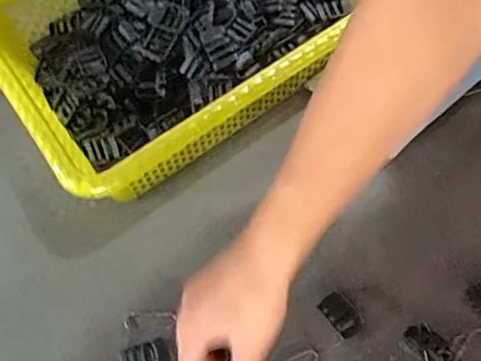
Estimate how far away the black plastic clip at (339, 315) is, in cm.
44.9
